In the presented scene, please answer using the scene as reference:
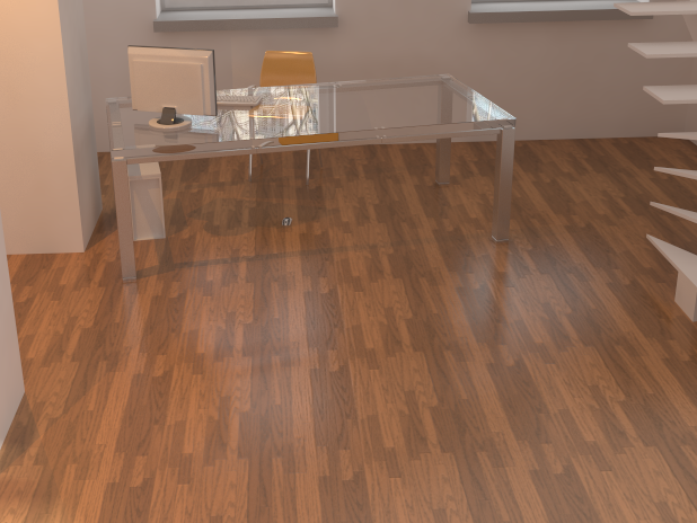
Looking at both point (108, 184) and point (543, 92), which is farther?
point (543, 92)

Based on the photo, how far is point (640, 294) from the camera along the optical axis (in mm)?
5285

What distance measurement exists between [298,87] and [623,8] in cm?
199

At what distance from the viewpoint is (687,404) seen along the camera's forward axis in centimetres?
434

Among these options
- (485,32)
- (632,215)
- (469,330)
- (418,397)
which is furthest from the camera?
(485,32)

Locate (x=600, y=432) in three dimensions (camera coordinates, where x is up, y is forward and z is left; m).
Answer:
(-0.68, 4.14, -1.01)

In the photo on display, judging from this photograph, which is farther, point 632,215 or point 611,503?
point 632,215

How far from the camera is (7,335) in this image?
411cm

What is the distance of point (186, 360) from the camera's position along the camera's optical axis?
4.64m

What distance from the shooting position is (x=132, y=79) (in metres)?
5.54

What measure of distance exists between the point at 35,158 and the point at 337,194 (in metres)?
2.04

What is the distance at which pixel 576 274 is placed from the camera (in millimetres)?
5509

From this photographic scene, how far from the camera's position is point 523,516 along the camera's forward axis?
365 cm

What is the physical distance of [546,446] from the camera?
4.05 meters

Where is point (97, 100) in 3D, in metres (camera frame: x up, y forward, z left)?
(1.20, 7.34, 1.88)

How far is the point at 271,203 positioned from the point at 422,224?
1023mm

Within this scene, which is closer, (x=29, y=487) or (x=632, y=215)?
(x=29, y=487)

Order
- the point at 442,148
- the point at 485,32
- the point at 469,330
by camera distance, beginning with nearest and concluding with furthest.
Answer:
the point at 469,330, the point at 442,148, the point at 485,32

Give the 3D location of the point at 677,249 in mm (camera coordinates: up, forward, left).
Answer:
(66, 5357, -1716)

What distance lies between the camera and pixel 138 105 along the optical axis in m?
5.58

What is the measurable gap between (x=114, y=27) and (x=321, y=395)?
154 inches

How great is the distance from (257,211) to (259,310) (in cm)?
139

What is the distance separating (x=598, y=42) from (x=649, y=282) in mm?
2681
